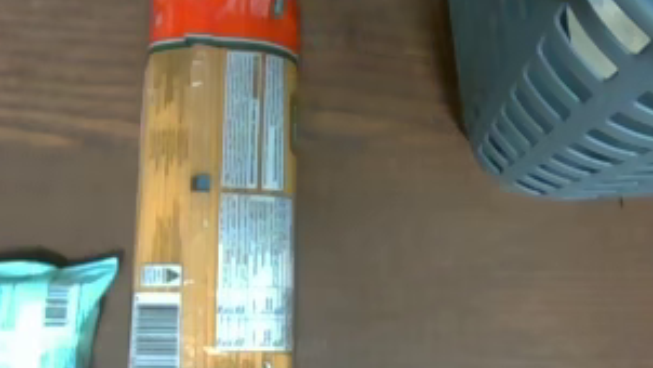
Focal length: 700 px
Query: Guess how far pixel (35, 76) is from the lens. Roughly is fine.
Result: about 41cm
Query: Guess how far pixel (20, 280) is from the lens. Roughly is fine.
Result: about 36cm
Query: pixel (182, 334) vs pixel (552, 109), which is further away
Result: pixel (182, 334)
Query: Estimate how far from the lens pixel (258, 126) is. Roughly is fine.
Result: about 38cm
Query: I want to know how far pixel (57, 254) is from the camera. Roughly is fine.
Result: about 39cm
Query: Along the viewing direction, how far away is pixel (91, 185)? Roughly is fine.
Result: about 40cm
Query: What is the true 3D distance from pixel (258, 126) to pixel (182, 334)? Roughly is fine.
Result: about 11cm
